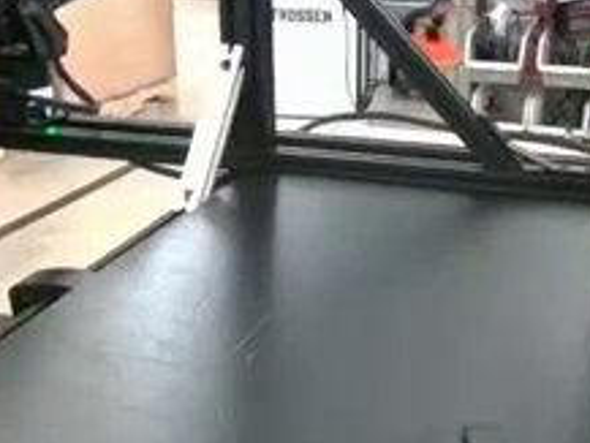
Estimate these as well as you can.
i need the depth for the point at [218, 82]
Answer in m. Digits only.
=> 0.749
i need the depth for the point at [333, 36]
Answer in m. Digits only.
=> 3.847
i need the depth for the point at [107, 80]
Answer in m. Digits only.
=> 4.237
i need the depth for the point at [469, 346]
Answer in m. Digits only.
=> 0.470
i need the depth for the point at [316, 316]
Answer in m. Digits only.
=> 0.508
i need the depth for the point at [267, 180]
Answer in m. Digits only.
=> 0.753
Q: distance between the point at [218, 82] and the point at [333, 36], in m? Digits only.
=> 3.178
